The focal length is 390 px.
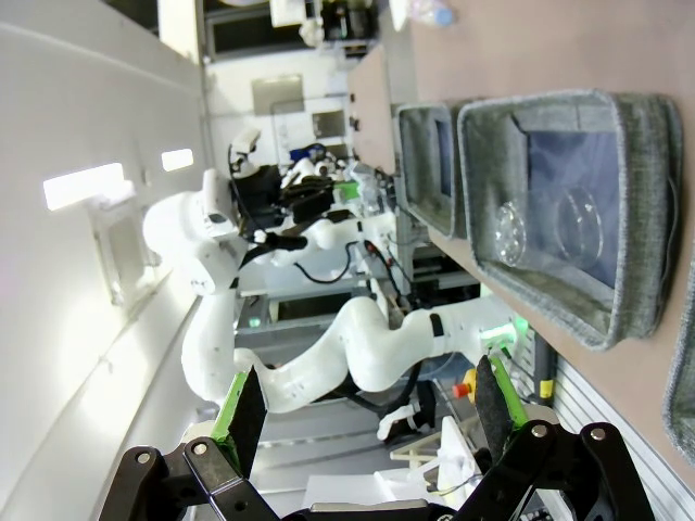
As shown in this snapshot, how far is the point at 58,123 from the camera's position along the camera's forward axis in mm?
1864

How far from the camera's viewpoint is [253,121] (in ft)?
18.16

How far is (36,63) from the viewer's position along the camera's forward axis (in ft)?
5.12

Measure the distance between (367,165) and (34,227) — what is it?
6.368 ft

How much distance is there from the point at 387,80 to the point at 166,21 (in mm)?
5096

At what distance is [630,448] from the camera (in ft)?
1.55

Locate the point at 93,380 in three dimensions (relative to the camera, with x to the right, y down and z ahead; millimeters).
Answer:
(-1521, 677, 1998)

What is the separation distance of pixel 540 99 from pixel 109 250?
281.5cm

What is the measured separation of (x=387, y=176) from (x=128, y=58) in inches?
106.83

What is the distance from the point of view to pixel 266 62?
537.8cm

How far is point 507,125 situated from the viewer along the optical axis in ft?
1.58

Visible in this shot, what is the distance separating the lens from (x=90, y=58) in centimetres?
219.7

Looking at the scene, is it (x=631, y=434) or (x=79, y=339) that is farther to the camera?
(x=79, y=339)

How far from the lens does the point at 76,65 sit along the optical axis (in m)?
2.02

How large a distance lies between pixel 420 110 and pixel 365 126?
1.46m

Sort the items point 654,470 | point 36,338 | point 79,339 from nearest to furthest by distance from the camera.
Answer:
point 654,470
point 36,338
point 79,339

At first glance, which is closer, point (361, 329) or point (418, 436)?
point (361, 329)

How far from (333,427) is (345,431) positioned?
13.1cm

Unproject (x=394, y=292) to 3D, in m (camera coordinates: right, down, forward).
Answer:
(0.262, 0.137, 2.195)

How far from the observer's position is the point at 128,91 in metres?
2.87

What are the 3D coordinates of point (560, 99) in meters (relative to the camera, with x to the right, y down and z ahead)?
(0.181, -0.143, 0.285)

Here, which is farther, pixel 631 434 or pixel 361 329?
pixel 361 329

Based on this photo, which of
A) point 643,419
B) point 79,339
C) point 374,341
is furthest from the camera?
point 79,339
